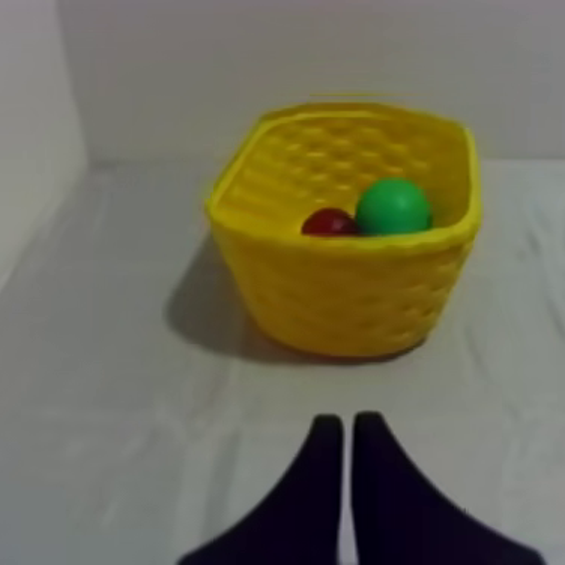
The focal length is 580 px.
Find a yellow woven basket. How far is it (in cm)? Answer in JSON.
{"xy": [340, 286], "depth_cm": 38.1}
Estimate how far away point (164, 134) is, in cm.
70.2
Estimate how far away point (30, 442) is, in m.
0.38
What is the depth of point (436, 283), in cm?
39.4
